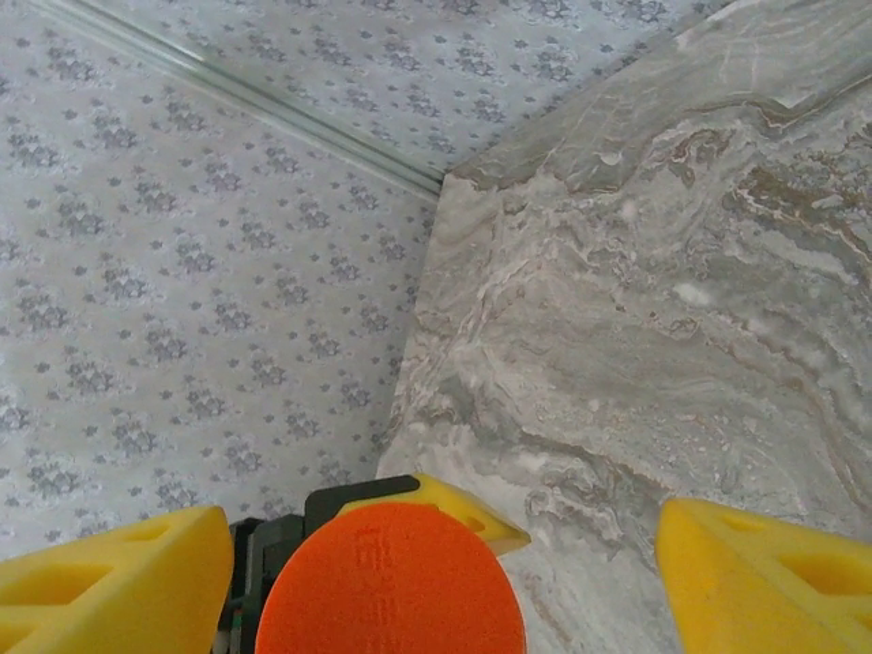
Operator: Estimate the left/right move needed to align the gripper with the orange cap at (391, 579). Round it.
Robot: Left: 0.01 metres
